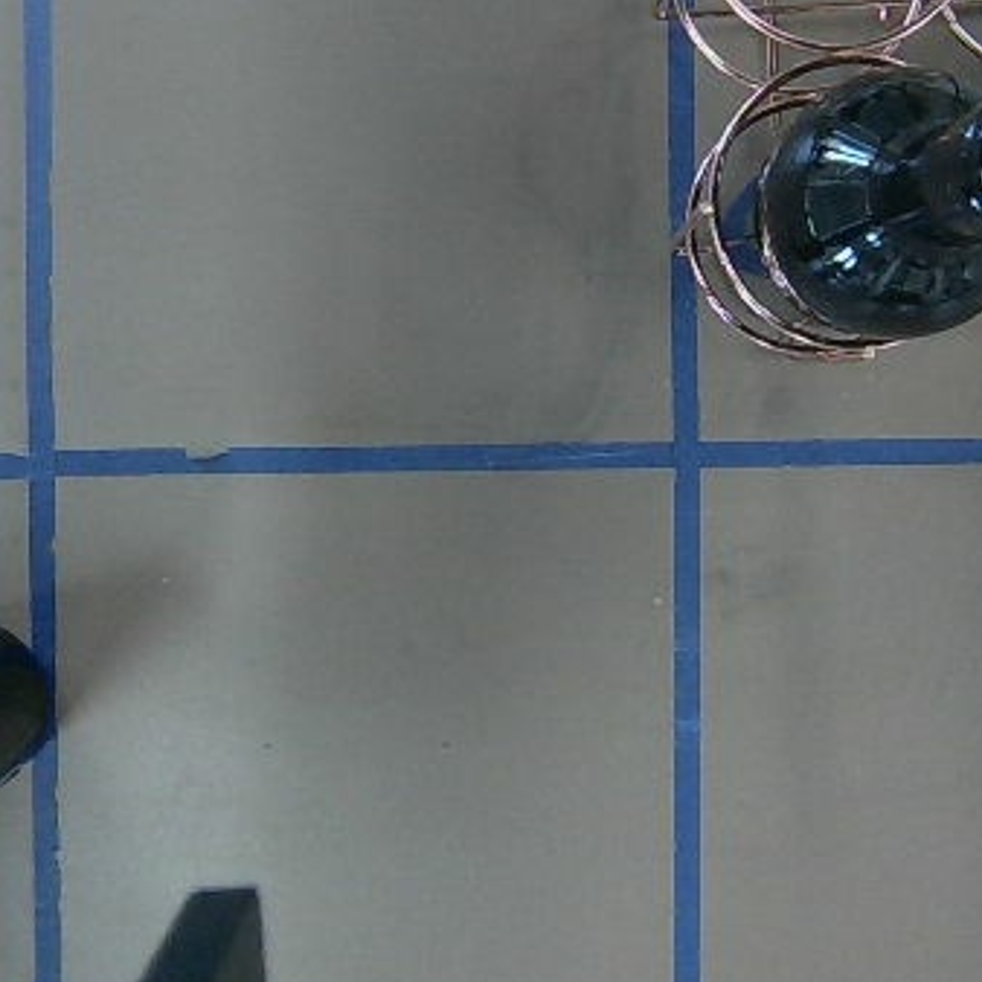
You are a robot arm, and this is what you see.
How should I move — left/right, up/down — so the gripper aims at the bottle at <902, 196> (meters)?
0.068 to the right, then 0.096 up
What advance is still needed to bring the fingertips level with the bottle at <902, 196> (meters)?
0.172
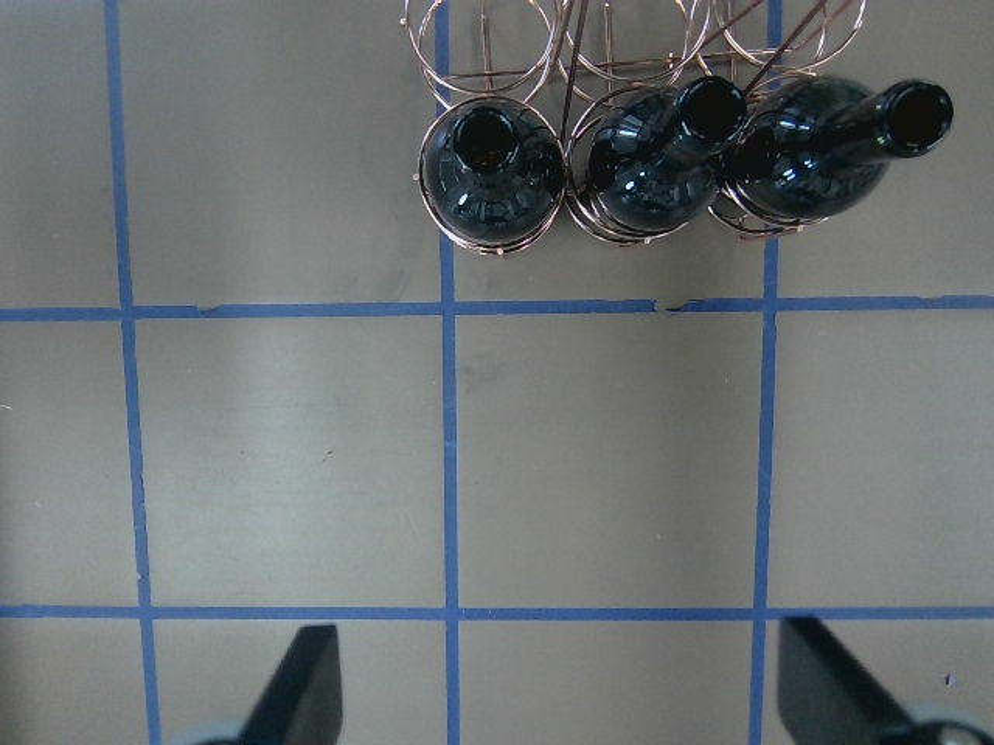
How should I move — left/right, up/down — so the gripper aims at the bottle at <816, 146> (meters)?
0.139 to the right, then 0.150 up
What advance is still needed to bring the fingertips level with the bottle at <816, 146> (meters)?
0.199
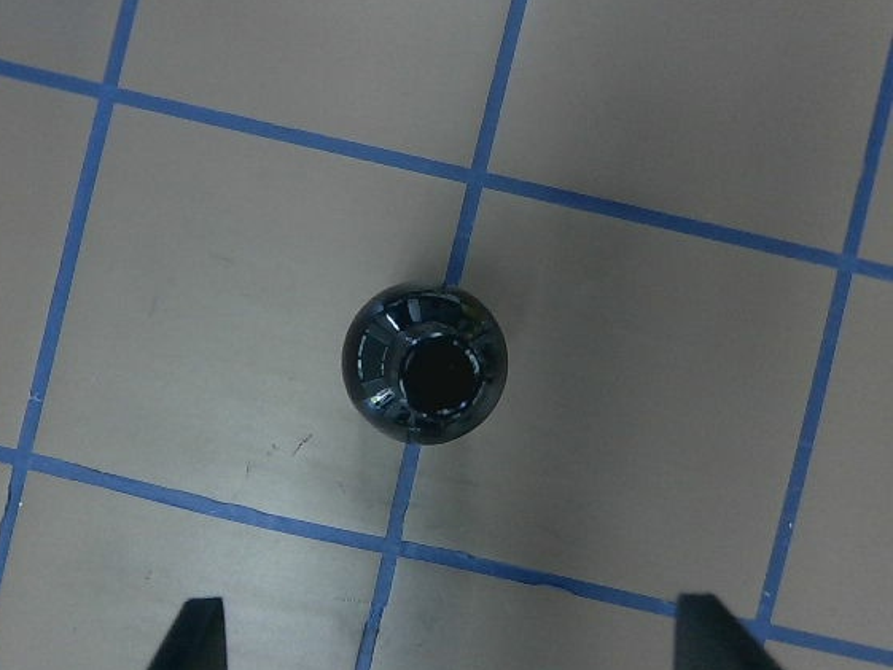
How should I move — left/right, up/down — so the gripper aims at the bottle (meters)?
0.002 to the left, then 0.049 up
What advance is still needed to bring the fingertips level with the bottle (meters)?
0.066
